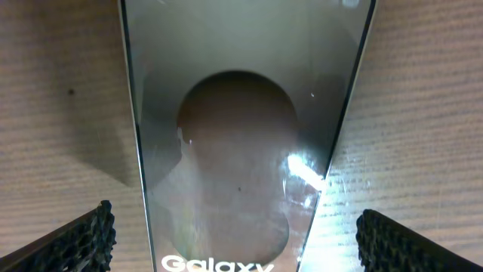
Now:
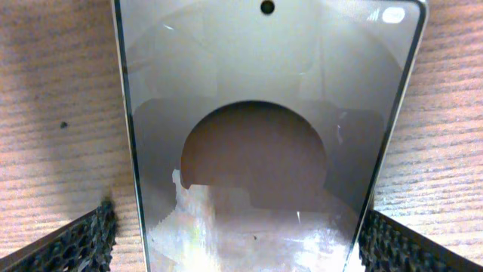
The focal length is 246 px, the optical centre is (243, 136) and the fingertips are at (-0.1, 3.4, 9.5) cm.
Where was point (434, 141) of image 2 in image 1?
[387, 109]
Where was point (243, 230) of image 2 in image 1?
[230, 184]
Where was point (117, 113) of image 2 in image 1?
[118, 82]
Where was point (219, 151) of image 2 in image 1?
[209, 115]
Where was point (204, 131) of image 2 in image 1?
[197, 99]
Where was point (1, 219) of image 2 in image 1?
[15, 177]
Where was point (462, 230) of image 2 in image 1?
[410, 184]
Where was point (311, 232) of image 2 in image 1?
[286, 185]
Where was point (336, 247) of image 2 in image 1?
[307, 196]
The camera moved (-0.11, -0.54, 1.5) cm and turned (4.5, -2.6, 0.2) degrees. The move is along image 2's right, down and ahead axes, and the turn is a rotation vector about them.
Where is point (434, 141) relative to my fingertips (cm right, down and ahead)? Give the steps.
Same point in image 1: (387, 109)
Lens distortion: small
With the camera's turn undone = (387, 109) rotated by (-4.5, 2.6, -0.2) degrees = (401, 127)
Parallax in x = 401 - 434 = -33 px
Pixels from centre = 401 - 243 = 158 px
Depth = (focal length * move right - pixels from centre * move ahead) / parallax = (246 * (-0.11) - 158 * 1.5) / (-33) = (-27.06 - 237) / (-33) = -264.06 / (-33) = 8.0 cm
Right of the camera = (x - centre x) * depth / focal length = (434 - 243) * 8.0 / 246 = 6.2 cm
Down from the camera = (y - centre y) * depth / focal length = (141 - 136) * 8.0 / 246 = 0.2 cm
From the fingertips = (right, down, depth) - fingertips = (6.2, 0.2, 8.0) - (-0.1, 3.4, 9.5) = (6.3, -3.2, -1.5) cm
If I closed now, would that point be between the fingertips? no
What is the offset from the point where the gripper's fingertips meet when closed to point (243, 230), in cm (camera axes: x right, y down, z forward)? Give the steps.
Same point in image 1: (230, 184)
Lens distortion: small
With the camera's turn undone = (230, 184) rotated by (-4.5, 2.6, -0.2) degrees = (241, 204)
Parallax in y = 204 - 230 = -26 px
Pixels from centre = 204 - 136 = 68 px
Depth = (focal length * move down - pixels from centre * move ahead) / parallax = (246 * (-0.54) - 68 * 1.5) / (-26) = (-132.84 - 102) / (-26) = -234.84 / (-26) = 9.0 cm
Right of the camera = (x - centre x) * depth / focal length = (243 - 243) * 9.0 / 246 = 0.0 cm
Down from the camera = (y - centre y) * depth / focal length = (230 - 136) * 9.0 / 246 = 3.4 cm
From the fingertips = (right, down, depth) - fingertips = (0.0, 3.4, 9.0) - (-0.1, 3.4, 9.5) = (0.1, 0.0, -0.5) cm
If I closed now, would that point be between the fingertips? yes
